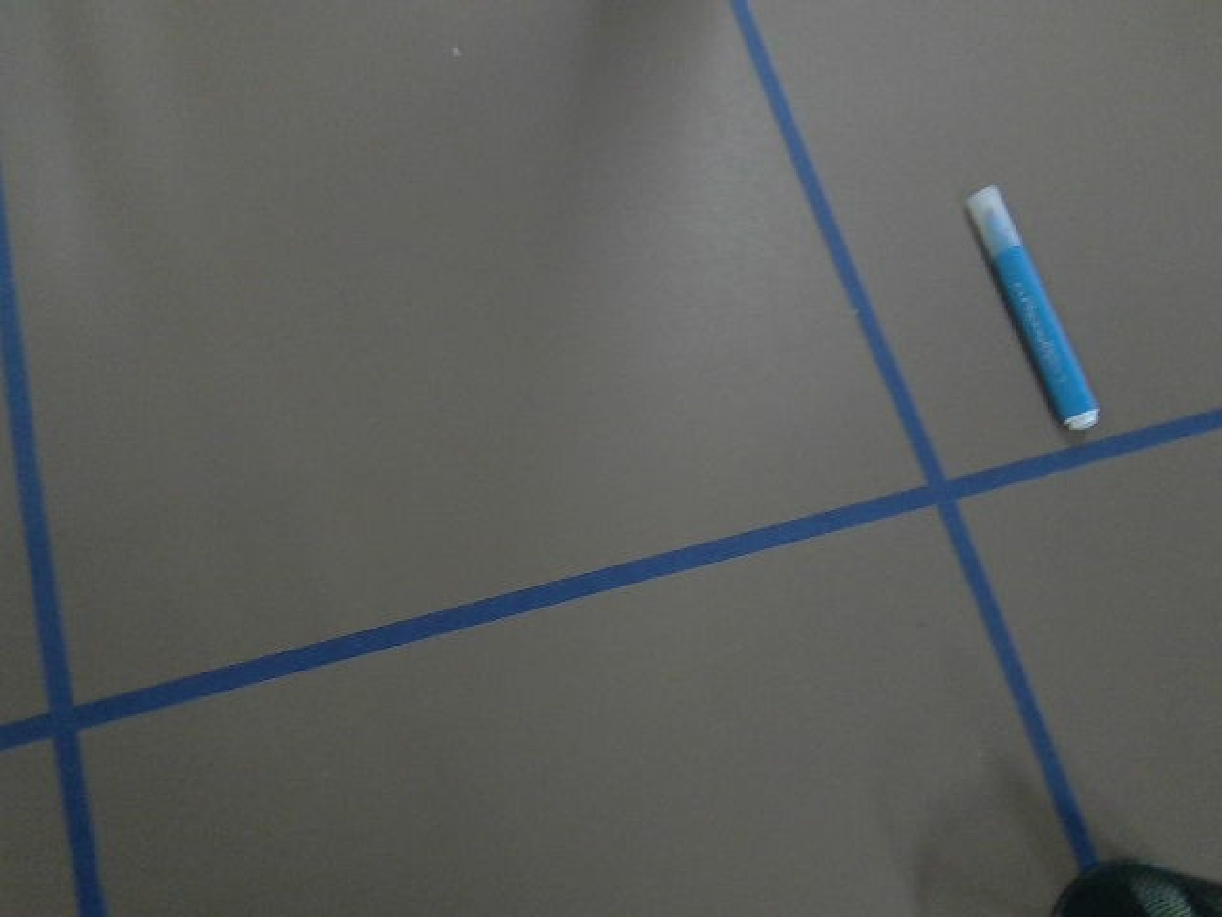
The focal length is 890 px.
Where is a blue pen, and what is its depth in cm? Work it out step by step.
Pixel: (1066, 386)
Endpoints: (978, 191), (1086, 429)
Span in pixels = sqrt((1086 - 978)^2 + (429 - 191)^2) = 261 px
Actual span: about 13.5 cm
Depth = focal length * actual span / span in pixels = 890 * 13.5 / 261 = 46.0 cm
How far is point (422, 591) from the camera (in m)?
0.393
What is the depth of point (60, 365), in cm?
40.8
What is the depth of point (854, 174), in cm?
46.8
